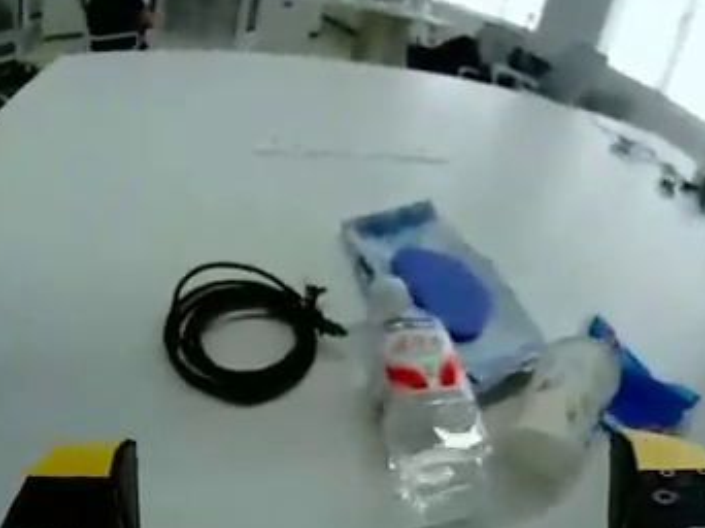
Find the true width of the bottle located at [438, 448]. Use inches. 2.1 in
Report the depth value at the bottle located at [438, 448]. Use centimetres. 22.0 cm
